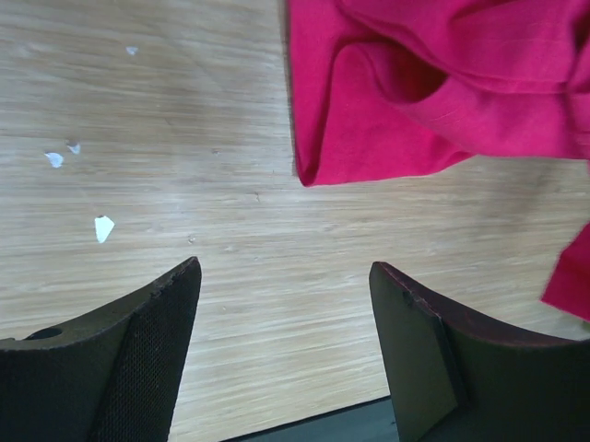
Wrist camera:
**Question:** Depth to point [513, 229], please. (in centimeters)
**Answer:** Approximately 33.0 centimeters

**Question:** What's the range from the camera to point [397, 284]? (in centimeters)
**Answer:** Approximately 11.3 centimeters

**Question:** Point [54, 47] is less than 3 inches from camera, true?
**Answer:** No

